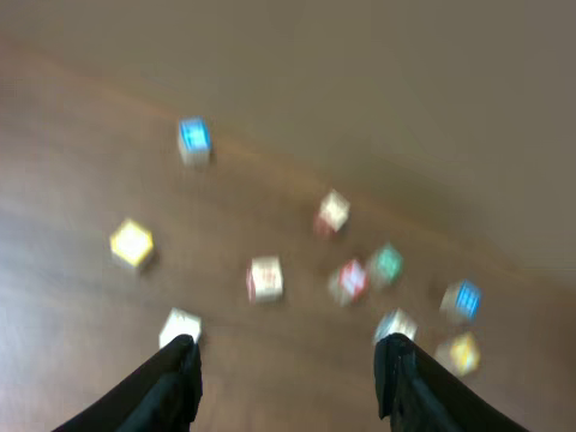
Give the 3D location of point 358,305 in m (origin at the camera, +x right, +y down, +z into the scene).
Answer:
(0.086, 0.109, 0.474)

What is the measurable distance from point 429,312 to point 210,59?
40.6 centimetres

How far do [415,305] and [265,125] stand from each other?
0.299 meters

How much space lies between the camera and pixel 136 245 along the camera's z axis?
1.281 feet

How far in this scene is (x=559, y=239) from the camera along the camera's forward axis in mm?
517

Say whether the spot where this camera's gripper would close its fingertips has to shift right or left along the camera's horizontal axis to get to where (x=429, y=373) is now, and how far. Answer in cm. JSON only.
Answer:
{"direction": "right", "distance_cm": 2.5}

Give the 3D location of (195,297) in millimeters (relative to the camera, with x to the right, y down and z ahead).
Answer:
(-99, 86, 417)

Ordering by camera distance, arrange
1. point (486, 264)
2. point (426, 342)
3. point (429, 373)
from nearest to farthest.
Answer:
1. point (429, 373)
2. point (426, 342)
3. point (486, 264)

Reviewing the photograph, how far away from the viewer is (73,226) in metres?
0.411

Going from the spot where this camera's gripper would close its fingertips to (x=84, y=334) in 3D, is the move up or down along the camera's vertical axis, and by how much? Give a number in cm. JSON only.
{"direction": "down", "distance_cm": 7.8}

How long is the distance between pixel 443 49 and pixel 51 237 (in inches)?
16.57

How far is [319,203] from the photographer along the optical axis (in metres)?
0.526

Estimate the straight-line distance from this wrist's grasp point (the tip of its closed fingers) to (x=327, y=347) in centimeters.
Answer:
36.3

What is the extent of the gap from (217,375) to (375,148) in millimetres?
309

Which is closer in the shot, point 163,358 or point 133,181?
point 163,358

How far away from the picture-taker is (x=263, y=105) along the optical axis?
0.460 metres

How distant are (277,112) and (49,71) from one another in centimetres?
29.2

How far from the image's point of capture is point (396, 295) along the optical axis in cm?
49.8

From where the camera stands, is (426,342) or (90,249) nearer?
(90,249)

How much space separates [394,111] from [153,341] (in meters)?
0.343

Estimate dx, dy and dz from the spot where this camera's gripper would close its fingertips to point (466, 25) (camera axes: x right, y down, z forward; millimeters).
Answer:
(149, -194, 228)

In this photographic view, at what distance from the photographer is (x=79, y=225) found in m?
0.413

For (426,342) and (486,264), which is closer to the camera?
(426,342)

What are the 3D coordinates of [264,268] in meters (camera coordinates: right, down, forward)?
(-0.025, 0.057, 0.426)

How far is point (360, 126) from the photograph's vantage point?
447 mm

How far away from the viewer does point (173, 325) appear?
369 mm

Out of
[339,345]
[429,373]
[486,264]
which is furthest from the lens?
[486,264]
